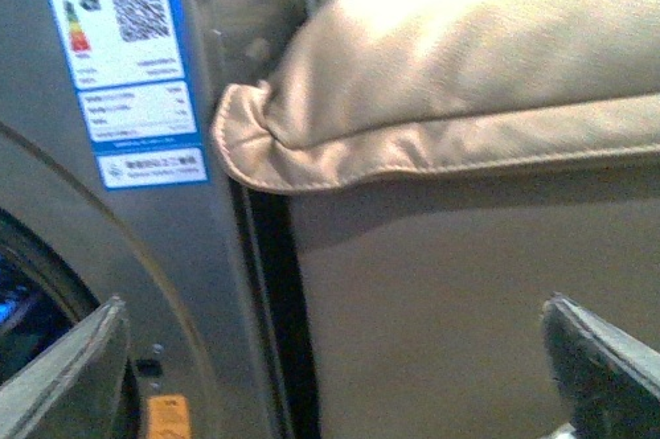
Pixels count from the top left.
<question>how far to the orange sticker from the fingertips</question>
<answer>35.4 cm.</answer>
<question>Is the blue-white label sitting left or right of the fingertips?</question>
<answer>Left.</answer>
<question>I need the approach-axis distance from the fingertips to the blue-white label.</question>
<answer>19.2 cm.</answer>
